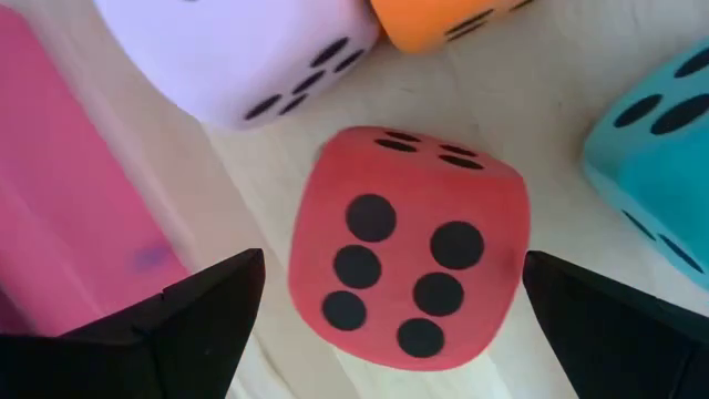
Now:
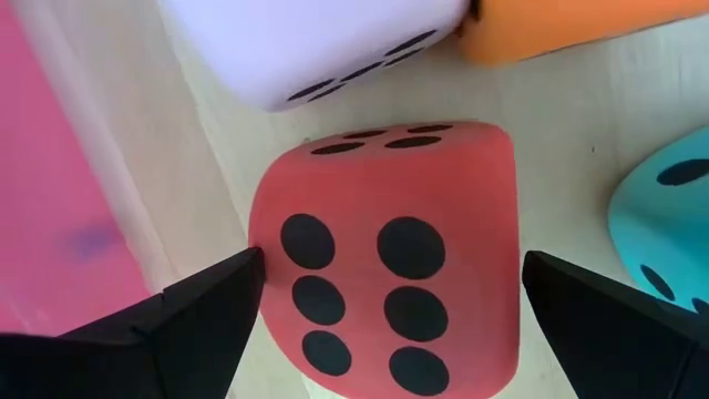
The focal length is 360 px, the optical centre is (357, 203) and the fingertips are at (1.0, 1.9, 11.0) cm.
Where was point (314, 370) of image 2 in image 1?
[325, 324]
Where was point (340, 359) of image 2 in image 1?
[355, 318]
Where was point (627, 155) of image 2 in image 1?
[597, 104]
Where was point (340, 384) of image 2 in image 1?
[344, 338]
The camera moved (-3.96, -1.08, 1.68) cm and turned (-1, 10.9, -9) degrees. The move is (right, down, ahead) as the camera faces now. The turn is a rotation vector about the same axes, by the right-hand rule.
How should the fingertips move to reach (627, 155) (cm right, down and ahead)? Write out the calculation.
Match in image 1: (597, 104)
Lens distortion: small
With the camera's turn undone = (597, 104) rotated by (1, -10.9, 9) degrees = (520, 138)
Parallax in x = 520 - 627 = -107 px
Pixels from centre = 520 - 357 = 163 px
Depth = (focal length · move right - pixels from centre · move ahead) / parallax = (360 · (-3.96) - 163 · 1.68) / (-107) = (-1425.6 - 273.84) / (-107) = -1699.44 / (-107) = 15.9 cm
Right of the camera ≈ 12.1 cm
Down from the camera ≈ -2.1 cm
From the fingertips = (right, down, depth) - fingertips = (12.1, -2.1, 15.9) - (1.0, 1.9, 11.0) = (11.1, -4.0, 4.9) cm
Between the fingers? no
